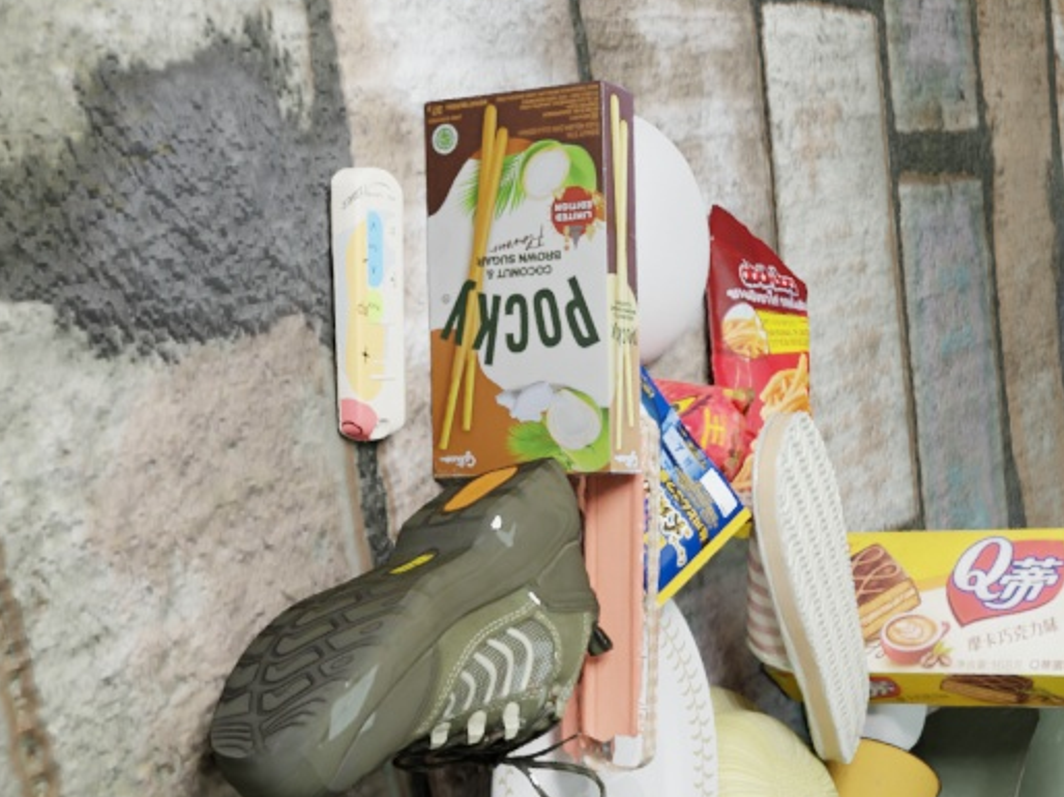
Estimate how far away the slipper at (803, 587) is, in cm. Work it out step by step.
Edges: (772, 416), (827, 763)
Actual size across the line of sight ≈ 21.9 cm
Size in the image = √((827 - 772)² + (763 - 416)²) = 351 px
Focal length ≈ 1900 px
Distance from the camera = focal length × actual size / size in the image = 1900 × 21.9 / 351 = 118.5 cm
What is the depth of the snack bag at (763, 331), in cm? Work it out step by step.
Edges: (746, 227), (752, 428)
Actual size across the line of sight ≈ 13.4 cm
Size in the image = √((752 - 746)² + (428 - 227)²) = 201 px
Distance from the camera = focal length × actual size / size in the image = 1900 × 13.4 / 201 = 126.7 cm
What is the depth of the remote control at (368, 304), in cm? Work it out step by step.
Edges: (365, 167), (372, 440)
Actual size across the line of sight ≈ 12.7 cm
Size in the image = √((372 - 365)² + (440 - 167)²) = 273 px
Distance from the camera = focal length × actual size / size in the image = 1900 × 12.7 / 273 = 88.4 cm
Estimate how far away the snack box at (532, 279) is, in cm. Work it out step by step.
Edges: (562, 85), (570, 472)
Actual size across the line of sight ≈ 19.1 cm
Size in the image = √((570 - 562)² + (472 - 85)²) = 387 px
Distance from the camera = focal length × actual size / size in the image = 1900 × 19.1 / 387 = 93.8 cm
